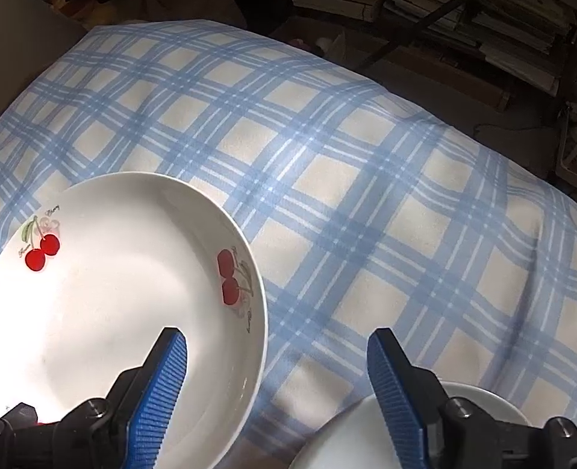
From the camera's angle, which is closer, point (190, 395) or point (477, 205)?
point (190, 395)

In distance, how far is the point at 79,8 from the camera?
0.72 metres

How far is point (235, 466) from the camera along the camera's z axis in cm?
15.0

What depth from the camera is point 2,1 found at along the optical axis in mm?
631

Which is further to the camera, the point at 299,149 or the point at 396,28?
the point at 396,28

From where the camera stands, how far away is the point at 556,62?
57.3 centimetres

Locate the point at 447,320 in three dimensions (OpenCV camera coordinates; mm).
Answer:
(79, 42, 169)

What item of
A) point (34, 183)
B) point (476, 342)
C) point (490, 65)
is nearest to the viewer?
point (476, 342)

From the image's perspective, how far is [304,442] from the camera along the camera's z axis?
0.15m

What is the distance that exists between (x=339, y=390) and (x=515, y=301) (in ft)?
0.34

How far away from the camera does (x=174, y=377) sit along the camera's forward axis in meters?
0.10

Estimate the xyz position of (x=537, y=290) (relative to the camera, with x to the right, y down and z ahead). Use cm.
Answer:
(13.7, 3.0, 17.0)

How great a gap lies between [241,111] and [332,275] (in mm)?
128

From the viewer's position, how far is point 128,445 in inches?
2.49

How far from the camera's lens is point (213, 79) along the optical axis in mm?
260

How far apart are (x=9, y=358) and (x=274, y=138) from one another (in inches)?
8.75

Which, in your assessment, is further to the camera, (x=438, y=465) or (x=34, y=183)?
(x=34, y=183)

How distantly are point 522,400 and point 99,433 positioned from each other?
0.18 metres

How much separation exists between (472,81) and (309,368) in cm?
78.4

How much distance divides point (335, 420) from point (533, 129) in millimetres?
841

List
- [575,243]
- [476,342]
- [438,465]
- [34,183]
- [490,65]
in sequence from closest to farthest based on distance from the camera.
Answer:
1. [438,465]
2. [476,342]
3. [575,243]
4. [34,183]
5. [490,65]

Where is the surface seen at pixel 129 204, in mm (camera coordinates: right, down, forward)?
(-96, -19, 210)

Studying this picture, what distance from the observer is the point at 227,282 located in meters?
0.19
